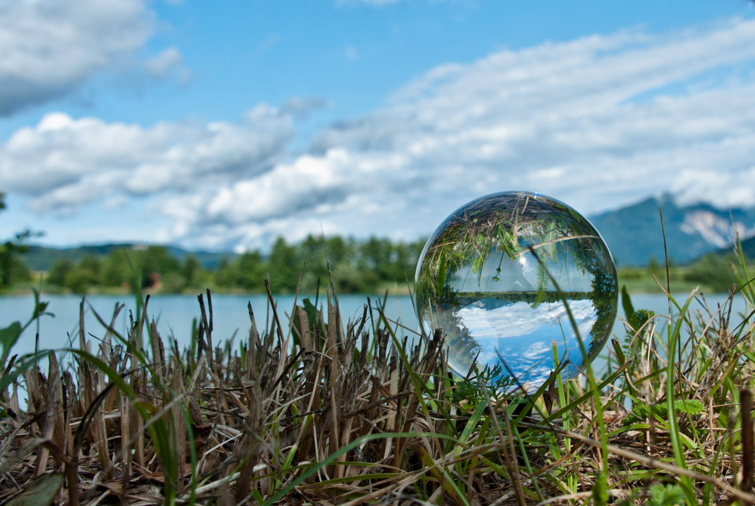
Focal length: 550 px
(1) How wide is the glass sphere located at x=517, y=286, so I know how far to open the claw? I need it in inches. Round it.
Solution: 3 inches.
